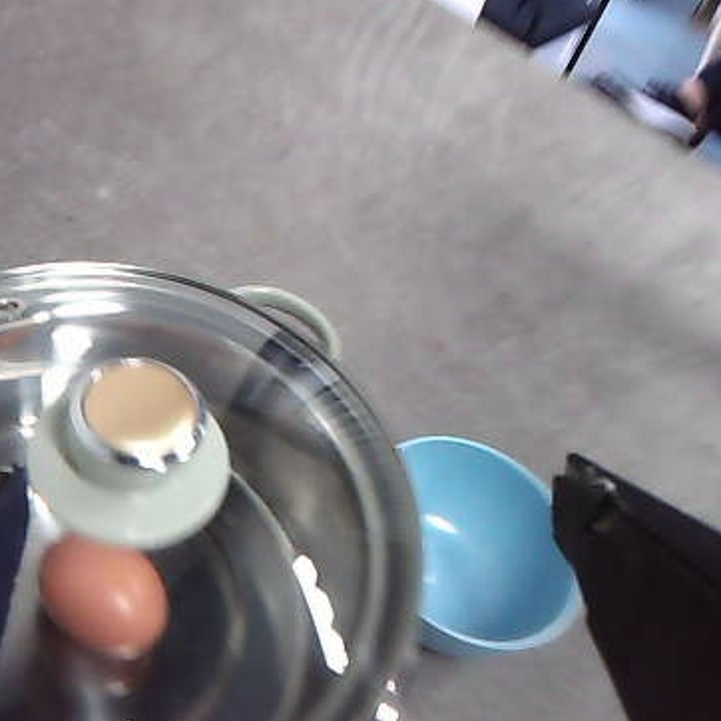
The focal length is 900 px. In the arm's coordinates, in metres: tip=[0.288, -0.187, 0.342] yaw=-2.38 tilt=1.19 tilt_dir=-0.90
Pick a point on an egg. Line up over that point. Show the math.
Egg: at (106, 600)
Going straight down, the gripper lands: below the image
Offset right in the image ≈ -0.026 m
Offset up in the image ≈ 0.113 m
Image right, in the arm's axes = (cos(yaw), sin(yaw)) = (cos(-2.38), sin(-2.38)) = (-0.724, -0.690)
Image up, in the arm's axes = (-sin(yaw), cos(yaw)) = (0.690, -0.724)
Move = offset right × image right + offset up × image up = -0.026 × (-0.724, -0.690) + 0.113 × (0.690, -0.724) = (0.097, -0.064) m
Target = tip + move = (0.288, -0.187) + (0.097, -0.064) = (0.385, -0.251) m
Length of the move = √(0.097² + (-0.064)²) = 0.116 m
Lined up already (within 0.02 m)? 0.116 ≥ 0.02, so no
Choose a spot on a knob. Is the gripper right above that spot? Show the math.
Knob: at (136, 443)
Going straight down, the gripper lands: below the image
Offset right in the image ≈ -0.024 m
Offset up in the image ≈ 0.111 m
Image right, in the arm's axes = (cos(yaw), sin(yaw)) = (cos(-2.38), sin(-2.38)) = (-0.724, -0.690)
Image up, in the arm's axes = (-sin(yaw), cos(yaw)) = (0.690, -0.724)
Move = offset right × image right + offset up × image up = -0.024 × (-0.724, -0.690) + 0.111 × (0.690, -0.724) = (0.094, -0.064) m
Target = tip + move = (0.288, -0.187) + (0.094, -0.064) = (0.382, -0.251) m
Length of the move = √(0.094² + (-0.064)²) = 0.114 m
Lined up (within 0.02 m)? 0.114 ≥ 0.02, so no
